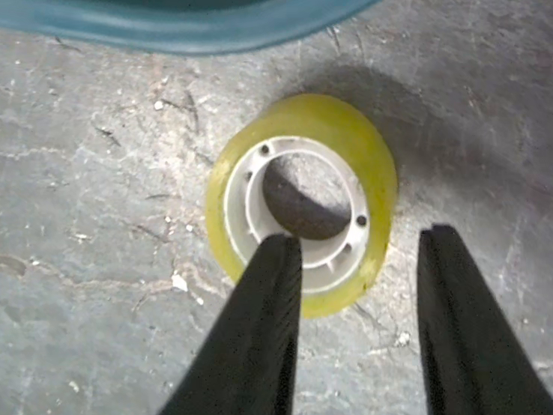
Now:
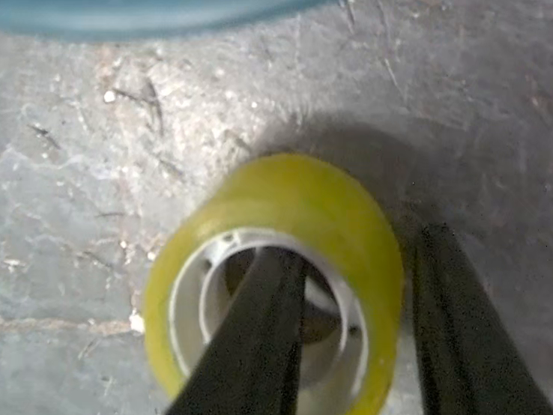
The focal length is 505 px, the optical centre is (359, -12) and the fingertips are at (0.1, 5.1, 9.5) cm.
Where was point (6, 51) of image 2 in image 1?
[81, 72]
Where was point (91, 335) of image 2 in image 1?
[142, 293]
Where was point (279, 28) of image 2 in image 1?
[284, 52]
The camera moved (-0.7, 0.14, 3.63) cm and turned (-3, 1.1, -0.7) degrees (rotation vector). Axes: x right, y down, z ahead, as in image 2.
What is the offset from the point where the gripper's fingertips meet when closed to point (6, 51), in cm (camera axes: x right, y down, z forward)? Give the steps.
Match in image 1: (81, 72)
Lens distortion: small
Corrected for the turn = (81, 72) rotated by (3, -1.1, 0.7) degrees = (69, 42)
Shift in x = 69 - 6 = 63 px
Pixels from centre = 69 - 359 = -290 px
Depth = (focal length * move right - pixels from centre * move ahead) / shift = (505 * (-0.7) - (-290) * 3.63) / 63 = (-353.5 - (-1052.7)) / 63 = 699.2 / 63 = 11.1 cm
Right of the camera = (x - centre x) * depth / focal length = (6 - 359) * 11.1 / 505 = -7.8 cm
Down from the camera = (y - centre y) * depth / focal length = (51 - (-12)) * 11.1 / 505 = 1.4 cm
Offset = (right, down, depth) - fingertips = (-7.8, 1.4, 11.1) - (0.1, 5.1, 9.5) = (-7.9, -3.7, 1.6) cm
Between the fingers? no
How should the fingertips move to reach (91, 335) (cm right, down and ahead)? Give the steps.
Match in image 1: (142, 293)
Lens distortion: small
Corrected for the turn = (142, 293) rotated by (3, -1.1, 0.7) degrees = (134, 258)
Shift in y = 258 - 335 = -77 px
Pixels from centre = 258 - (-12) = 270 px
Depth = (focal length * move down - pixels from centre * move ahead) / shift = (505 * 0.14 - 270 * 3.63) / (-77) = (70.7 - 980.1) / (-77) = -909.4 / (-77) = 11.8 cm
Right of the camera ~ -6.3 cm
Down from the camera ~ 7.6 cm
Offset = (right, down, depth) - fingertips = (-6.3, 7.6, 11.8) - (0.1, 5.1, 9.5) = (-6.4, 2.5, 2.3) cm
Between the fingers? no
